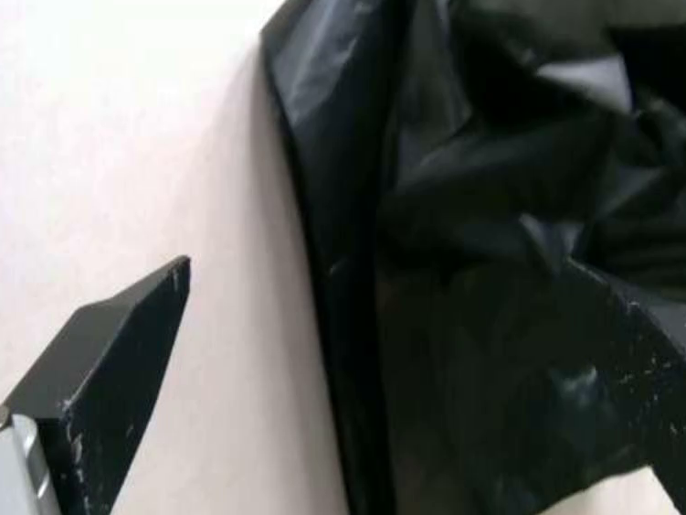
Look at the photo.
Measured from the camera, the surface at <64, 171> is 24.7 centimeters away.
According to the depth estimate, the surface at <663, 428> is 8.8 centimeters from the camera.
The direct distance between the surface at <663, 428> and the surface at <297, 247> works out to 24.3 centimeters.
